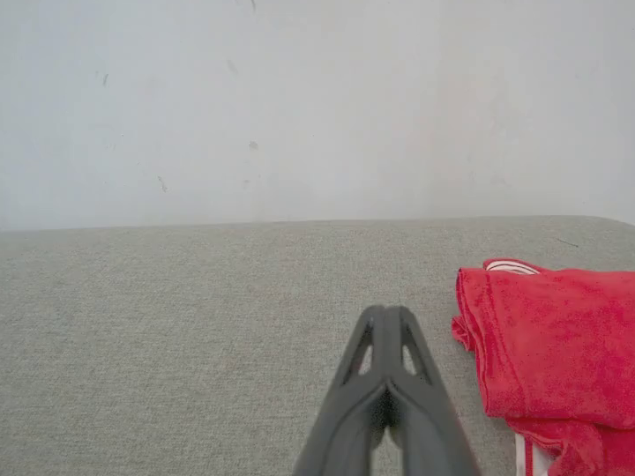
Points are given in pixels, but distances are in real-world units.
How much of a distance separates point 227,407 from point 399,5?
1.422ft

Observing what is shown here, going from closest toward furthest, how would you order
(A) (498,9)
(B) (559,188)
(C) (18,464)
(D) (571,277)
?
(C) (18,464) → (D) (571,277) → (A) (498,9) → (B) (559,188)

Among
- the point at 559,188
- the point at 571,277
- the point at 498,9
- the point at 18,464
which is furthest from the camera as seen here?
the point at 559,188

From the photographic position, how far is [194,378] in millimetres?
256

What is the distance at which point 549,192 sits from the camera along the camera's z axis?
55.2cm

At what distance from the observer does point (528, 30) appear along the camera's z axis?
1.521 ft

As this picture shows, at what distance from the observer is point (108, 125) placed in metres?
0.575

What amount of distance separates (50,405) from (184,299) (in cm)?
10.2

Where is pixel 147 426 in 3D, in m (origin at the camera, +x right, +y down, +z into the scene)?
(-0.085, 0.096, 0.230)

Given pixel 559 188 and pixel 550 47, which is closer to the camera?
pixel 550 47

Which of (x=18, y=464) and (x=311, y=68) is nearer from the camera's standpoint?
(x=18, y=464)

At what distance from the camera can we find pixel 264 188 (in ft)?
1.949

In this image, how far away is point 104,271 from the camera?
0.377 metres

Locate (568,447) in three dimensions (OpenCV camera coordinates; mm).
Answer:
(103, 87, 162)

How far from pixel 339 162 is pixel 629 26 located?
1.207 feet

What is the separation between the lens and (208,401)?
0.240m

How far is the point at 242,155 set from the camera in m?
0.576

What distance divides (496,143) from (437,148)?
2.91 inches

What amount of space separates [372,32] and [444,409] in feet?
1.611

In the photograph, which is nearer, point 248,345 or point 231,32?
point 248,345

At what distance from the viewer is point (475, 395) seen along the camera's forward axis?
22.5 centimetres

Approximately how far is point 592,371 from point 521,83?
0.397m

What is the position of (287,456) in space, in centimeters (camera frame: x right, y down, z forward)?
(-1.4, 10.4, 20.7)
